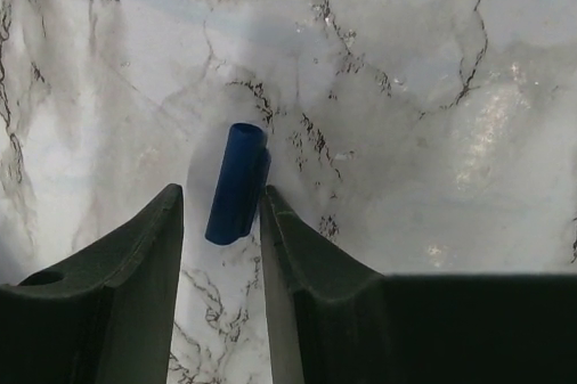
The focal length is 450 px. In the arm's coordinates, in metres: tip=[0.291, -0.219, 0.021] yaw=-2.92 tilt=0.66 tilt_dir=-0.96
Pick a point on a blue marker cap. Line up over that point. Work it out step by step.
Blue marker cap: pixel (244, 169)
Spot straight below the gripper: (223, 196)
Error right in the picture ~ 0.008 m
Error up in the picture ~ 0.011 m
Picture right, in the arm's axes = (cos(yaw), sin(yaw)) = (cos(-2.92), sin(-2.92)) = (-0.976, -0.220)
Picture up, in the arm's axes = (-sin(yaw), cos(yaw)) = (0.220, -0.976)
Move = error right * picture right + error up * picture up = 0.008 * (-0.976, -0.220) + 0.011 * (0.220, -0.976) = (-0.005, -0.012) m
Goal = tip + move = (0.291, -0.219) + (-0.005, -0.012) = (0.286, -0.231) m
Distance to move = sqrt((-0.005)**2 + (-0.012)**2) = 0.013 m
Lined up already (within 0.02 m)? 0.013 < 0.02, so yes
